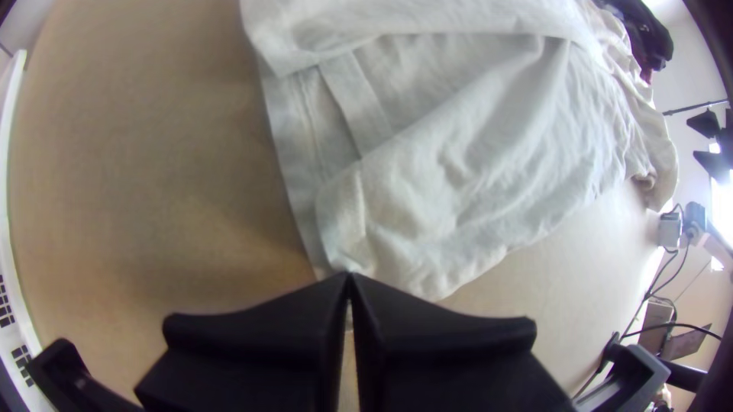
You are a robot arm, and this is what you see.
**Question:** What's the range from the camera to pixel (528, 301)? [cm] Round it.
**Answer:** 15 cm

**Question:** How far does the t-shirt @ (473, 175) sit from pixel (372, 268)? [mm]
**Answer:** 73 mm

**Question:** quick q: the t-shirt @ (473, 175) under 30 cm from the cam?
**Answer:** Yes

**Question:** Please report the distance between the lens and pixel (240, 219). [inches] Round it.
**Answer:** 5 in

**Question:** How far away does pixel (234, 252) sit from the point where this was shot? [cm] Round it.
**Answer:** 12 cm

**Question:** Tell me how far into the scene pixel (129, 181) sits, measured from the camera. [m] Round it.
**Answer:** 0.10 m

